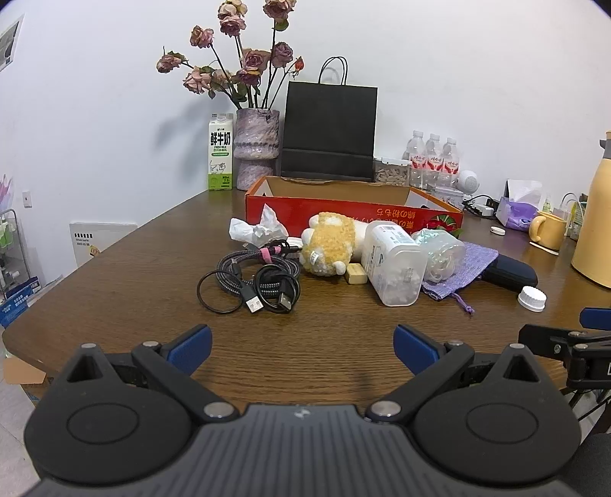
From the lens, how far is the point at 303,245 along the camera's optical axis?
0.31 metres

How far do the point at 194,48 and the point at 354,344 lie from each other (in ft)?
3.34

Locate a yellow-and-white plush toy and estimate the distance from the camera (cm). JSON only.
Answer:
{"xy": [328, 243], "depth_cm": 30.1}

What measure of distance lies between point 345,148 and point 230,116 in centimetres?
35.6

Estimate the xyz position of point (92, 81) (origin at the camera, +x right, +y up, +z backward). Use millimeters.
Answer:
(-856, 709, -753)

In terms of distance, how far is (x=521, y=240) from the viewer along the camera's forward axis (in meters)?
0.54

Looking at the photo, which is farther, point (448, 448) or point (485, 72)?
point (485, 72)

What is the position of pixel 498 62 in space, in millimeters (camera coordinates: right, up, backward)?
(712, 703, -671)

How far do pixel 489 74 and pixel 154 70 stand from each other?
3.933 ft

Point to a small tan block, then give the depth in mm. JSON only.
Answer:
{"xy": [356, 273], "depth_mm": 313}

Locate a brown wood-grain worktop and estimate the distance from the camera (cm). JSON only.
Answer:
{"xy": [125, 275], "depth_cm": 29.7}

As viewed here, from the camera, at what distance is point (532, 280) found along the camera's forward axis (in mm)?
290

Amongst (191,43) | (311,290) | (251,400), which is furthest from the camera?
(191,43)

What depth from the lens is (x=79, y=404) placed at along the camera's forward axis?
4.6 cm

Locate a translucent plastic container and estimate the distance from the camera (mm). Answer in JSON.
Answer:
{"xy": [393, 263], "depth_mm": 254}

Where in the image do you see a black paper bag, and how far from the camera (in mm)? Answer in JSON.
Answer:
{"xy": [328, 132], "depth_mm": 735}

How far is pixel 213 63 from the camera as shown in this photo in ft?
2.47

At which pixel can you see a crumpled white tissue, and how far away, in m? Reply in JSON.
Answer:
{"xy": [255, 229], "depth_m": 0.350}

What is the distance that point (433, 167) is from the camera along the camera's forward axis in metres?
0.80

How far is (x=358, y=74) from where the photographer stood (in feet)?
2.48

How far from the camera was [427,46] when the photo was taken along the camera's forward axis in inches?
27.18

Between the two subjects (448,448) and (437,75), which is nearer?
(448,448)

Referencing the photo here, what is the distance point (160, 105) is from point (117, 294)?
0.85 meters
